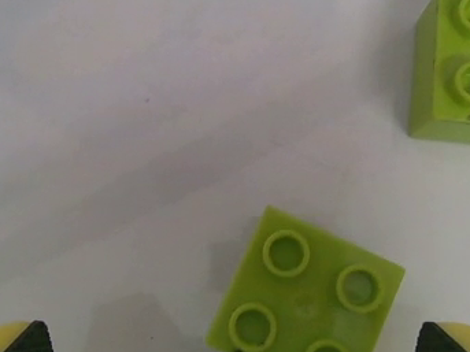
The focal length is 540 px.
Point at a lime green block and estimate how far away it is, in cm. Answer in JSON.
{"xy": [308, 302], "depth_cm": 10.9}
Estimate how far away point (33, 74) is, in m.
0.145
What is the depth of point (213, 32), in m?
0.144
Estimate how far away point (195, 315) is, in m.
0.129
